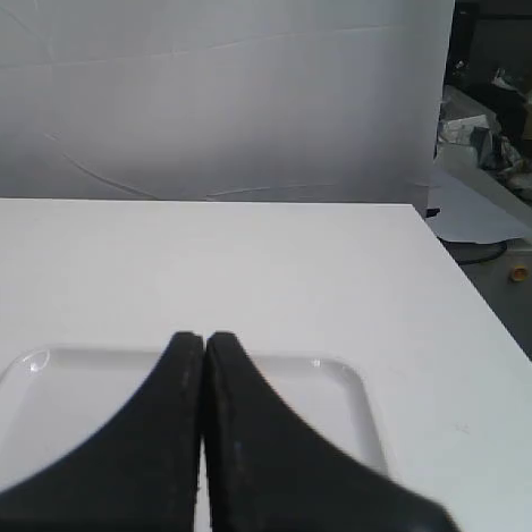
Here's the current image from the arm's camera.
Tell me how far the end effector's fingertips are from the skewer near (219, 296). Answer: I can't tell, because I don't see any skewer.
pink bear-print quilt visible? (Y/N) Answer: N
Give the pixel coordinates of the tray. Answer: (62, 405)
